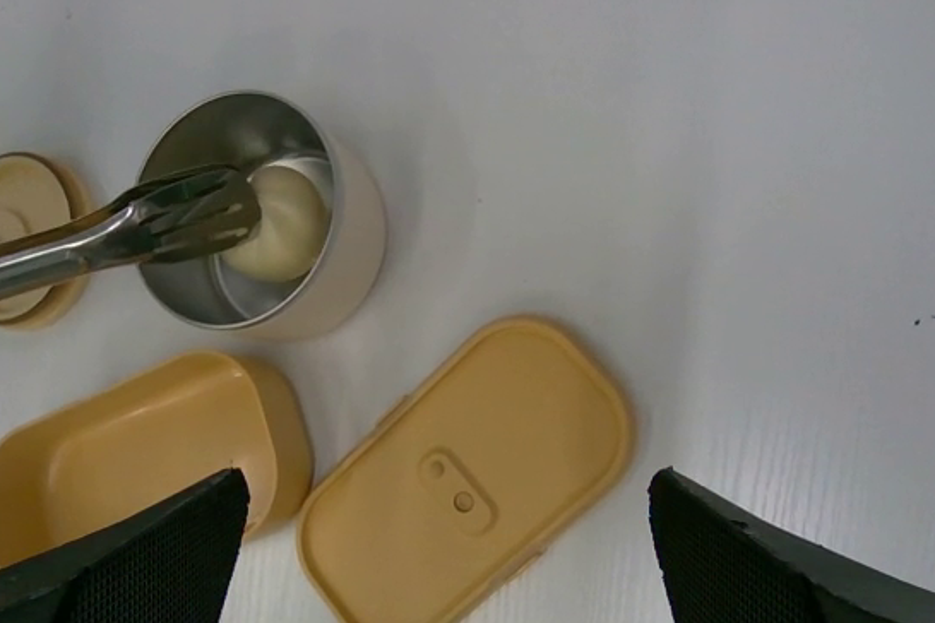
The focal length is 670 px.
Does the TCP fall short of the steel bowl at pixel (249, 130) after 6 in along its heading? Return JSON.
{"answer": true}
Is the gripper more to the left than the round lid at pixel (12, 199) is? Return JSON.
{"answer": false}
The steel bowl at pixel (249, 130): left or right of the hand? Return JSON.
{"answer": "left"}
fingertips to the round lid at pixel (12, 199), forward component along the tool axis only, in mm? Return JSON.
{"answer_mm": 288}
